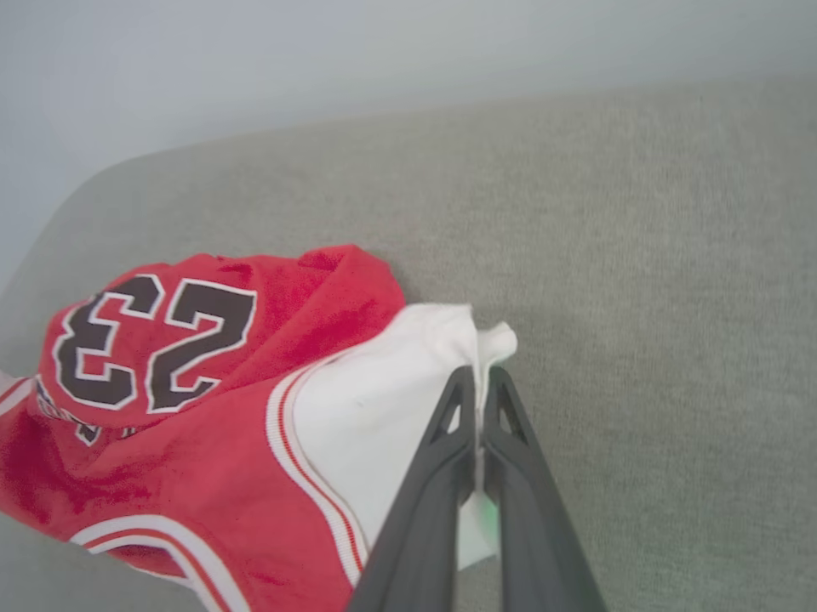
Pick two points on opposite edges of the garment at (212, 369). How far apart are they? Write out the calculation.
True size: about 16.8 cm
Opposite edges: (116, 556), (270, 257)
Apparent size = sqrt((270 - 116)^2 + (556 - 257)^2) = 336 px
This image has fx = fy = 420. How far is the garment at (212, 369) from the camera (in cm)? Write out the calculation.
Distance from the camera = focal length * true size / apparent size = 420 * 16.8 / 336 = 21.0 cm
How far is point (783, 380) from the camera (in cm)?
17.9
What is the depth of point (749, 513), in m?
0.163
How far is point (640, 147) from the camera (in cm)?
26.1
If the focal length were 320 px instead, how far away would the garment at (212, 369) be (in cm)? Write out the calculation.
Distance from the camera = focal length * true size / apparent size = 320 * 16.8 / 336 = 16.0 cm
